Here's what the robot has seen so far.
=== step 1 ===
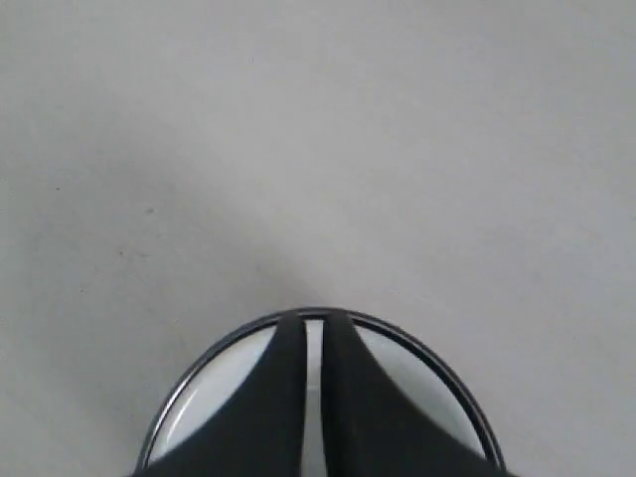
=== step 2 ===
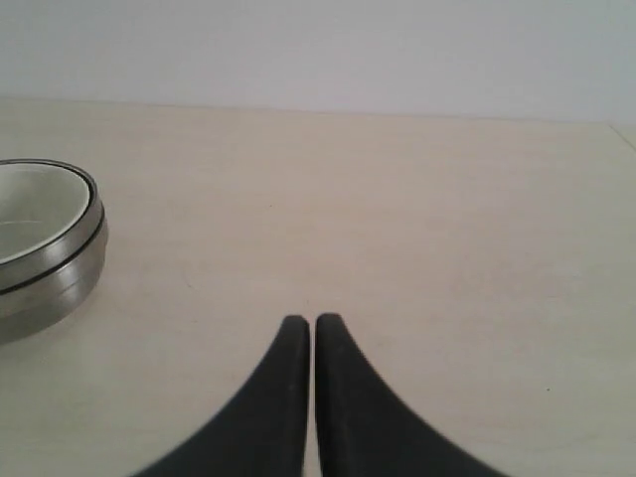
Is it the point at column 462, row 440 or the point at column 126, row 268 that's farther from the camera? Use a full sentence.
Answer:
As for the point at column 462, row 440 and the point at column 126, row 268, the farther away is the point at column 126, row 268.
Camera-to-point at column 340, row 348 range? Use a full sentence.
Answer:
The distance from the camera to the point at column 340, row 348 is 0.096 m.
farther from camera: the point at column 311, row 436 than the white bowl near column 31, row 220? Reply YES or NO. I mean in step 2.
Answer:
NO
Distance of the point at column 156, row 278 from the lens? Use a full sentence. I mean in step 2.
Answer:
By my estimate, the point at column 156, row 278 is 0.389 m from the camera.
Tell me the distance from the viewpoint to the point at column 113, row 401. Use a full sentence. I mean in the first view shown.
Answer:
The point at column 113, row 401 is at a depth of 0.271 m.
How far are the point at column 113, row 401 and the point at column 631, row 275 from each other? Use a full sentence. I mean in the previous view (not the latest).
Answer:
The distance separating the point at column 113, row 401 and the point at column 631, row 275 is roughly 0.291 m.
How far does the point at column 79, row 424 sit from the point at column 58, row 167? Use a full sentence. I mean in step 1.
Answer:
distance from the point at column 58, row 167 to the point at column 79, row 424 is roughly 0.159 m
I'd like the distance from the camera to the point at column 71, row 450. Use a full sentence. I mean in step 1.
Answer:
The point at column 71, row 450 appears at a camera distance of 0.265 m.
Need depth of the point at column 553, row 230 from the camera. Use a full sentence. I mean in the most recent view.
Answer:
The range from the camera to the point at column 553, row 230 is 0.463 m.
